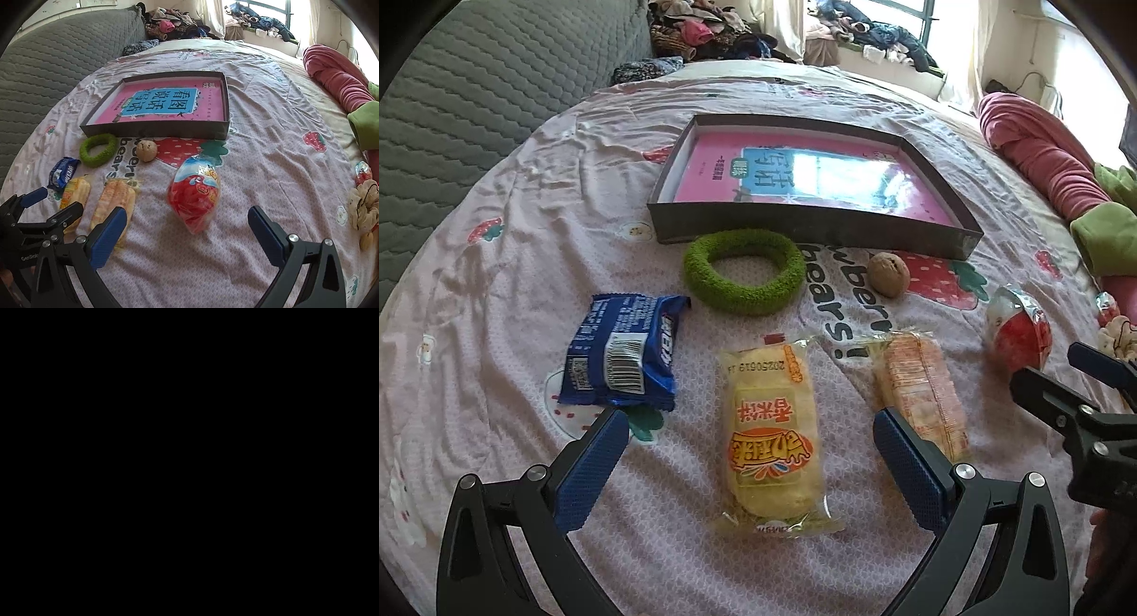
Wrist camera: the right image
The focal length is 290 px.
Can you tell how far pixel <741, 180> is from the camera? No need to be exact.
About 26 centimetres
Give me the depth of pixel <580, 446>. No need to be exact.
About 8 centimetres
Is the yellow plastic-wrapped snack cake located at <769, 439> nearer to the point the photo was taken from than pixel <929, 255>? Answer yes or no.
Yes
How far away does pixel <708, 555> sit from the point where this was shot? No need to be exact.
About 10 centimetres
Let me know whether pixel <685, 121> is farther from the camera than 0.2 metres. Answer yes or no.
Yes
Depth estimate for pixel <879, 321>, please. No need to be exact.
About 18 centimetres
